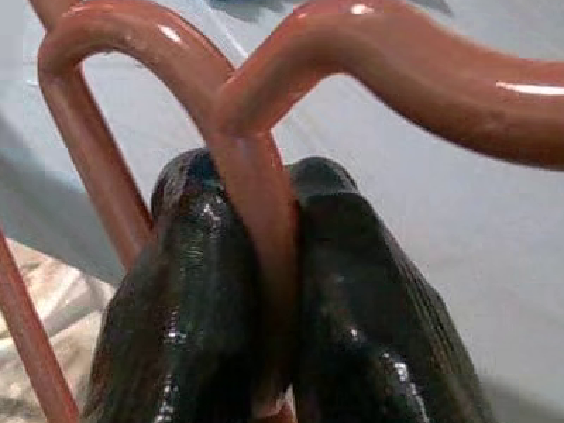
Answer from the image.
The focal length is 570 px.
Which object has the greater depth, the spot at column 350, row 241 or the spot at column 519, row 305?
The spot at column 519, row 305
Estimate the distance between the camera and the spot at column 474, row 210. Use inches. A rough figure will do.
9 in
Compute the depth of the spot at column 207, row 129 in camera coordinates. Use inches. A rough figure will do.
3 in
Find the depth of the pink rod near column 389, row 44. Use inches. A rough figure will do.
2 in
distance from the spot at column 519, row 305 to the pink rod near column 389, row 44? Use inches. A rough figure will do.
6 in
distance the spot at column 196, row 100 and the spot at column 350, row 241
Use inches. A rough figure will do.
1 in
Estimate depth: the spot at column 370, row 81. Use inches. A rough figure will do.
2 in
